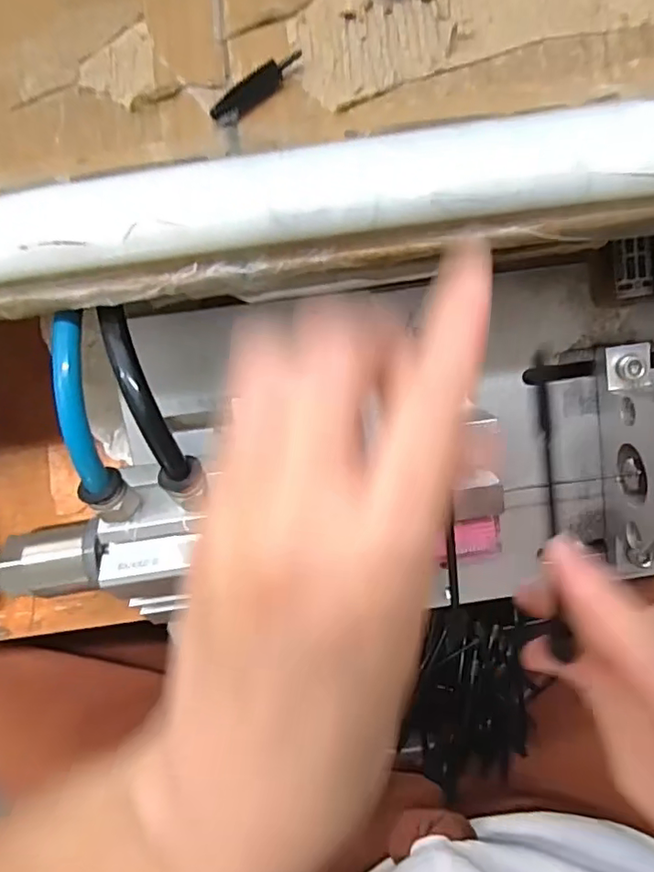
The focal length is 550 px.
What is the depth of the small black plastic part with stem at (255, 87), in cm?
17.0
